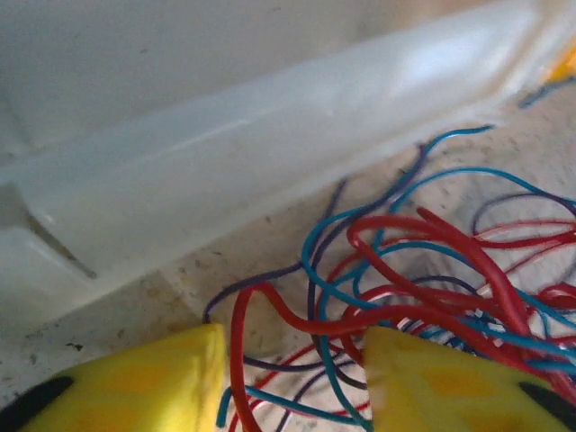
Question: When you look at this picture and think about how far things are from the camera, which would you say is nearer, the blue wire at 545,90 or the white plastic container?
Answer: white plastic container

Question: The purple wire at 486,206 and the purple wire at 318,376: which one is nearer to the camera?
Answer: purple wire at 318,376

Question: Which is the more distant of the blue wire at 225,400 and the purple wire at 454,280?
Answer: purple wire

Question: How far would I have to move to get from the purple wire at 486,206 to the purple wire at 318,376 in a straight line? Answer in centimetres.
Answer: 8.6

